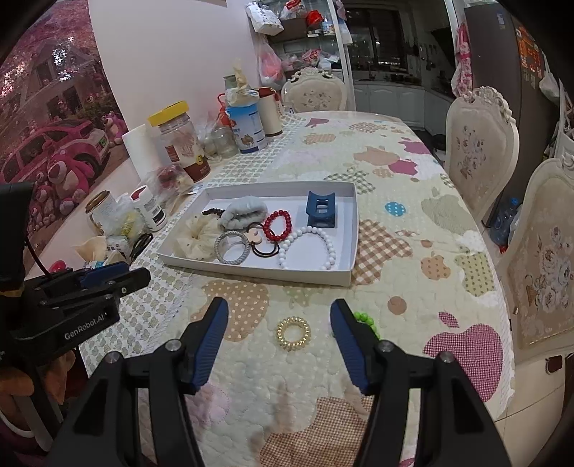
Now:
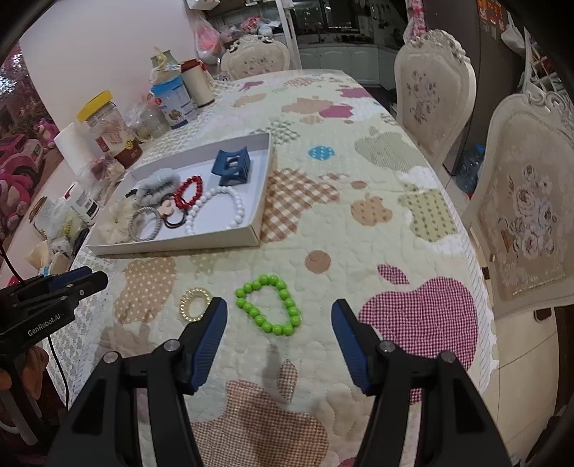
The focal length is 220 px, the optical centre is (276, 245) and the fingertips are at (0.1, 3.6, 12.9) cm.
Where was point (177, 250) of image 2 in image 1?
[269, 279]
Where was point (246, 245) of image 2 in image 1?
[339, 285]
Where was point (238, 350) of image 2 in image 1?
[330, 372]
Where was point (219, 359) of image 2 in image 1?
[312, 378]
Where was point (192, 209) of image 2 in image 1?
[285, 243]
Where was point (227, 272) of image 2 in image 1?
[322, 306]
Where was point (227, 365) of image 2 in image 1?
[319, 385]
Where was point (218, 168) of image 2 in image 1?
[310, 209]
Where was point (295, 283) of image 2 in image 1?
[379, 321]
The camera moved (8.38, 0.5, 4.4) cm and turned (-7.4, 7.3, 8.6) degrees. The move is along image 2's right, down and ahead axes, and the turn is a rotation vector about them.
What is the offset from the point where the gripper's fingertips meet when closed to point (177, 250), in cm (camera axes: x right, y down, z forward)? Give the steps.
Match in image 1: (269, 279)
Lens distortion: too large to triangulate
Depth ≈ 26.7 cm
Right of the camera ≈ -13.0 cm
Down from the camera ≈ 0.6 cm
From the fingertips = (right, down, depth) − fingertips = (-13.0, 0.6, 26.7) − (0.1, 3.6, 12.9) = (-13.1, -3.0, 13.8) cm
Would closing now pinch that exact spot? no
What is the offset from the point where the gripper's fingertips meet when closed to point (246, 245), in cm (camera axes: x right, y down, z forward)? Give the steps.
Match in image 1: (339, 285)
Lens distortion: small
Corrected for the turn = (339, 285) rotated by (7.4, -7.3, -8.6) degrees = (312, 248)
Shift in x = 312 − 246 = 66 px
Pixels from centre = 312 − 276 = 36 px
Depth = (focal length × move right − pixels from centre × move ahead) / shift = (220 × 8.38 − 36 × 4.4) / 66 = (1843.6 − 158.4) / 66 = 1685.2 / 66 = 25.5 cm
Right of the camera = (x − centre x) × depth / focal length = (246 − 276) × 25.5 / 220 = -3.5 cm
Down from the camera = (y − centre y) × depth / focal length = (245 − 245) × 25.5 / 220 = 0.0 cm
From the fingertips = (right, down, depth) − fingertips = (-3.5, 0.0, 25.5) − (0.1, 3.6, 12.9) = (-3.6, -3.6, 12.6) cm
Would closing now pinch that exact spot? no
